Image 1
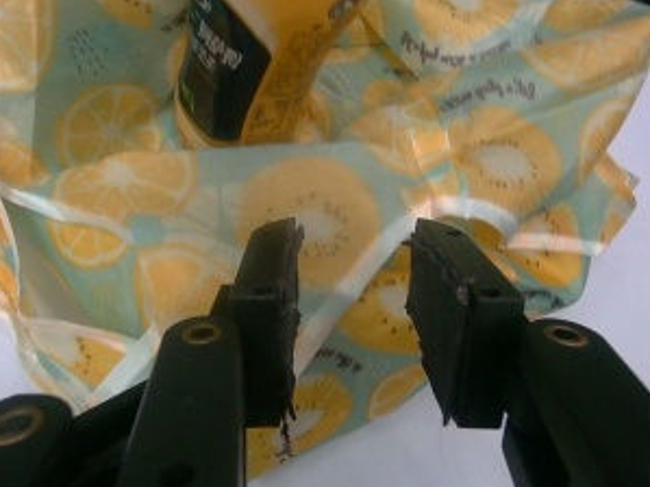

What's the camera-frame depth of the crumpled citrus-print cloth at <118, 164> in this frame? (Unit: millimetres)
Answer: 157
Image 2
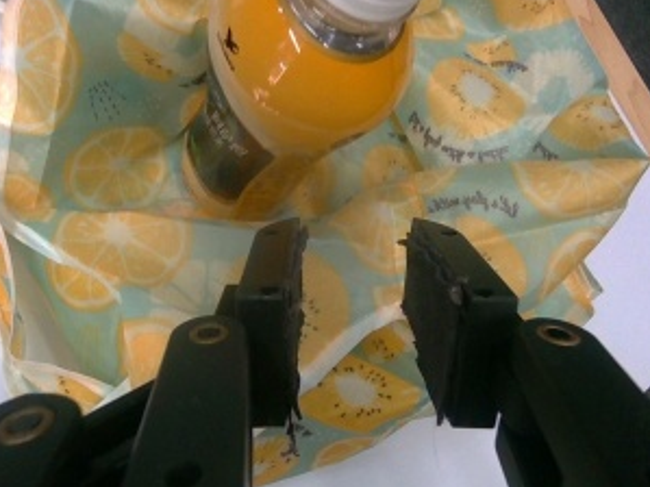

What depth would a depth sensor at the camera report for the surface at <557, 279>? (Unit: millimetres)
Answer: 199
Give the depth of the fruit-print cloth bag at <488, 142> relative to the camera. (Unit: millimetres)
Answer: 215
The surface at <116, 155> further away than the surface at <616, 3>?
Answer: no
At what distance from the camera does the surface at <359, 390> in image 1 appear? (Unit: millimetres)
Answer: 177
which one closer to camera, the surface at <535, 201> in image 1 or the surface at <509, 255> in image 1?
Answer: surface at <535, 201> in image 1
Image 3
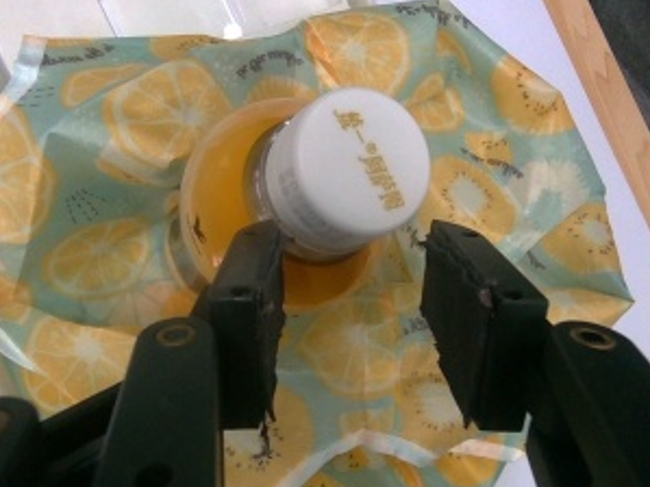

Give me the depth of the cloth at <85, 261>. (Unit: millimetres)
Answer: 207
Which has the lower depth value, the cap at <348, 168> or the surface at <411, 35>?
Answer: cap at <348, 168>
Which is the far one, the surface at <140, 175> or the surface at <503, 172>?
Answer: surface at <503, 172>
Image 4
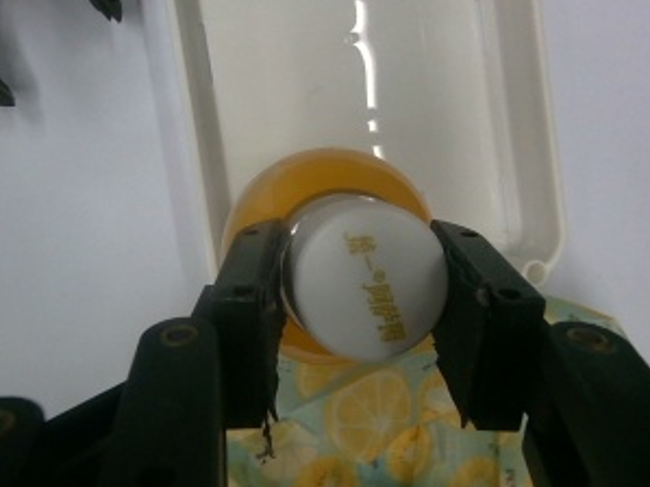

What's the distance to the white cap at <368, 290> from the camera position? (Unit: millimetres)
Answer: 90
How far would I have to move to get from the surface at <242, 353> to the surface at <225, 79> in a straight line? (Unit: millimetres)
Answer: 229
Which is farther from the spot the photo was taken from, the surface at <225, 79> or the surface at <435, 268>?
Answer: surface at <225, 79>
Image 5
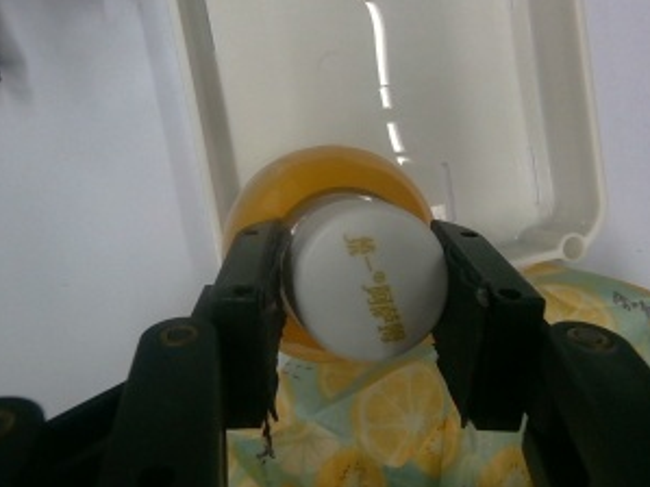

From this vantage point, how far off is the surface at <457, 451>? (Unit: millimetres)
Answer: 276
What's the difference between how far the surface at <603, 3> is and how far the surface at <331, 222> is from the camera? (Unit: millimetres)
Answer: 197
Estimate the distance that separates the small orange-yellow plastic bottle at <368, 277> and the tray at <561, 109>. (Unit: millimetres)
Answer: 229
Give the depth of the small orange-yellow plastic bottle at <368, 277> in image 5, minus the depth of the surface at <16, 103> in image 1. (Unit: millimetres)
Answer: -71
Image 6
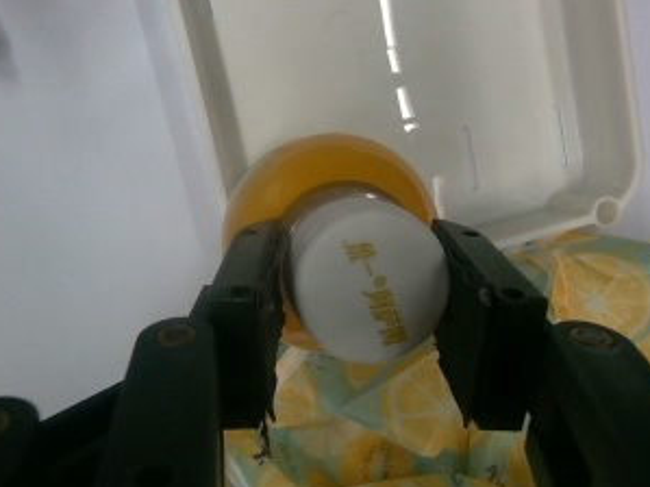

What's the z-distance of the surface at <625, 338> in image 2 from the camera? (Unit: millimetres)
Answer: 315
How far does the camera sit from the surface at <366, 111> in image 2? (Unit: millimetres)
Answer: 130
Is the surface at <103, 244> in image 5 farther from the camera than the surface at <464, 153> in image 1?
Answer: yes
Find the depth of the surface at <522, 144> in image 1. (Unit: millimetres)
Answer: 177
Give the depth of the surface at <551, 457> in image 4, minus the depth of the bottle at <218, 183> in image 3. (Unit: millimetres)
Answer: -45
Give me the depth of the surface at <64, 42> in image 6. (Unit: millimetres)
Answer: 220
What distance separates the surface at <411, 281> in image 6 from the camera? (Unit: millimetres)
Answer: 91
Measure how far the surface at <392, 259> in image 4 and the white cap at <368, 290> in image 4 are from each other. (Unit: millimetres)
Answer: 7
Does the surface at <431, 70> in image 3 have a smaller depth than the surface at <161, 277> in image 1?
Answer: no
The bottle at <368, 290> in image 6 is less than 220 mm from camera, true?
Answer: yes
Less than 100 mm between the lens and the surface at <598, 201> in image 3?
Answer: no
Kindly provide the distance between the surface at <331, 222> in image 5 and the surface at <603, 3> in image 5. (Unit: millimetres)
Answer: 293
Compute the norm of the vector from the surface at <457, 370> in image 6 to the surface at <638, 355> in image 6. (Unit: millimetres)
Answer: 29
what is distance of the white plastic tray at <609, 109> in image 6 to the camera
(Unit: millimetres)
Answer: 242
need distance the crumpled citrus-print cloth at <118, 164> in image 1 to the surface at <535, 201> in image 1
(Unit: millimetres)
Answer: 149
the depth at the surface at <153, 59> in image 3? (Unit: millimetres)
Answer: 174
